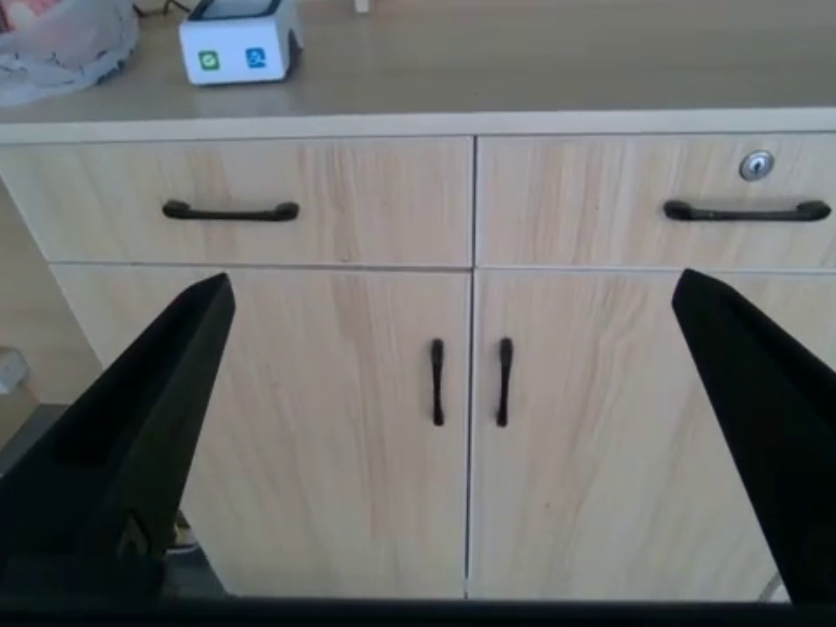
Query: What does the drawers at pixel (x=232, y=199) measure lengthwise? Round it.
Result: 40 cm
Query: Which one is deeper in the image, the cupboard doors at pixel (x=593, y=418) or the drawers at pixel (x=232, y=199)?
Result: The cupboard doors
